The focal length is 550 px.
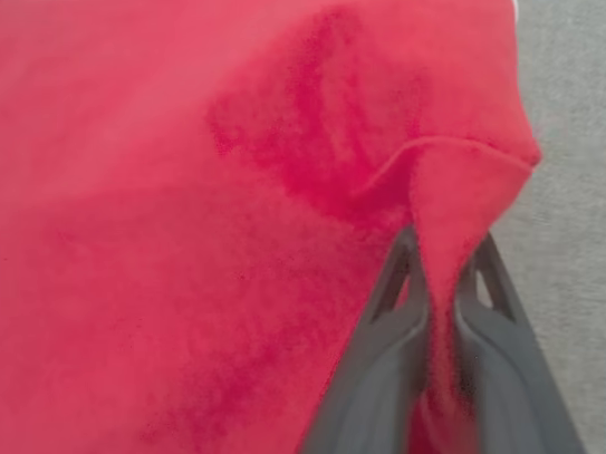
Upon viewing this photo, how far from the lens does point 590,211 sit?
0.163 m

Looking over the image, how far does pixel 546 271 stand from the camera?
0.159 metres

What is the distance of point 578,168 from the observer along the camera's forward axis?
17.0 centimetres

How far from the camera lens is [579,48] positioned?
0.619ft

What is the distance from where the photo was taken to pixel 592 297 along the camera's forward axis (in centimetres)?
15.4

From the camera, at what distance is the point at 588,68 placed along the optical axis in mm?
185
